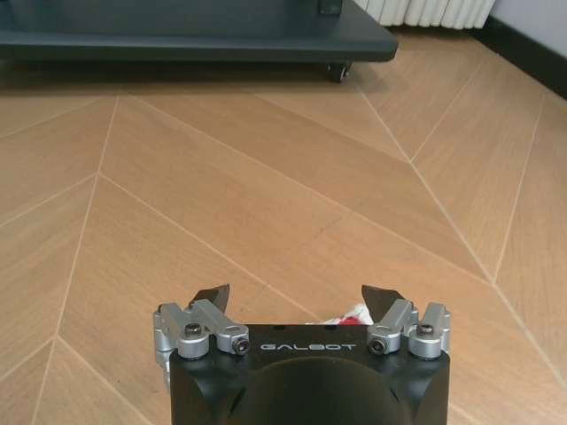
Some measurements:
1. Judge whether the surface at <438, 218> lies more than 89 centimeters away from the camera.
no
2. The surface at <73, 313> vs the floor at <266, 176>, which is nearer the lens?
the surface at <73, 313>
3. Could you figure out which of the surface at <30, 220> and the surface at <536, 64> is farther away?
the surface at <536, 64>
